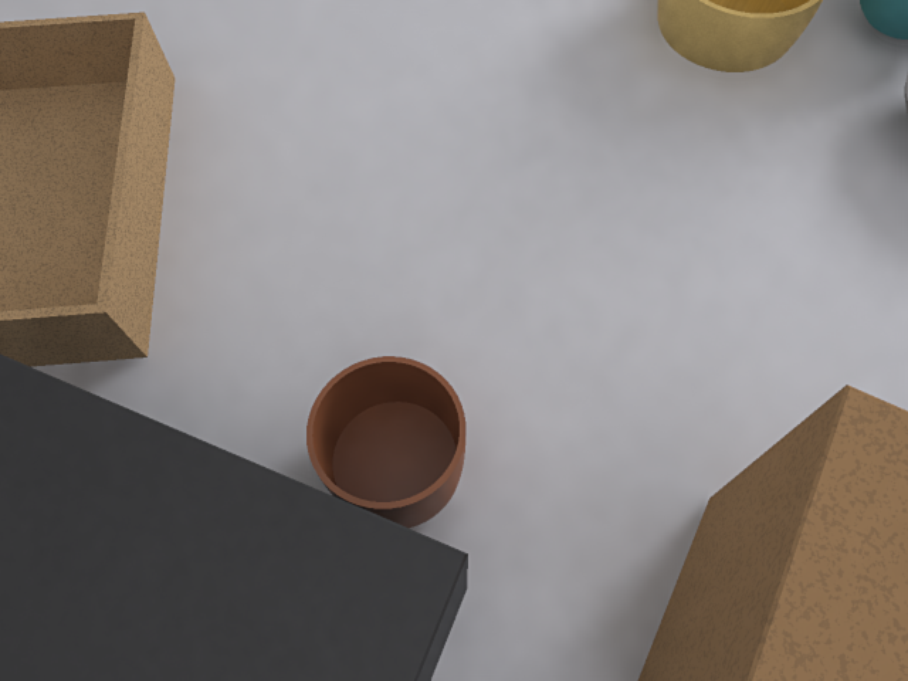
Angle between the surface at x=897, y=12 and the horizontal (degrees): 89 deg
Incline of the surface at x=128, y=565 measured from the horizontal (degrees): 0 deg
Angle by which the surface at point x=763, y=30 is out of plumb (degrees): 1 deg
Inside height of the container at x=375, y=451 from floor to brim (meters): 0.04 meters
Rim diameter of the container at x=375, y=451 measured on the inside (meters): 0.05 meters
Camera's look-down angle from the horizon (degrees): 65 deg
